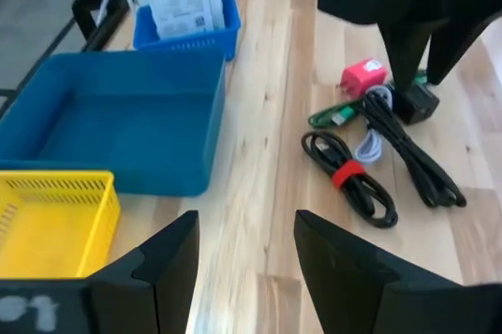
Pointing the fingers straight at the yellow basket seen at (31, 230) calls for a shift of 22.4 cm to the left and 12.1 cm down.
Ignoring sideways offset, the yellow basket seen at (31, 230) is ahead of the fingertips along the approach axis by 19.5 cm.
